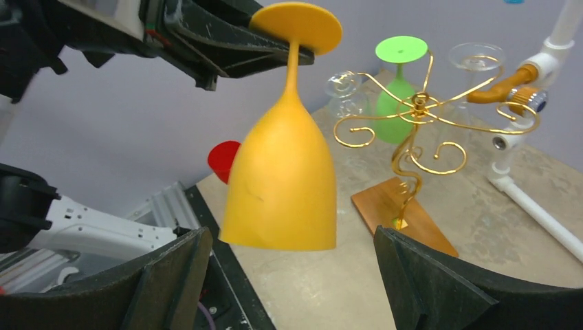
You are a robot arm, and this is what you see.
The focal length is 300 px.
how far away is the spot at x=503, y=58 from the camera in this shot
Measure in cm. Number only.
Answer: 38.7
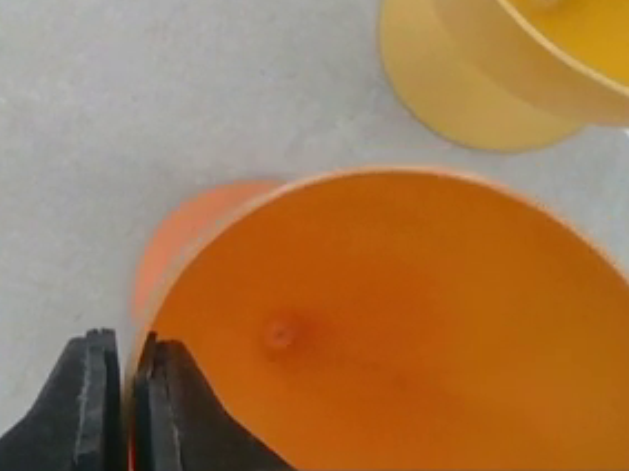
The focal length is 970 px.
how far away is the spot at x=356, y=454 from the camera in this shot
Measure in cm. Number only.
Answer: 18.8
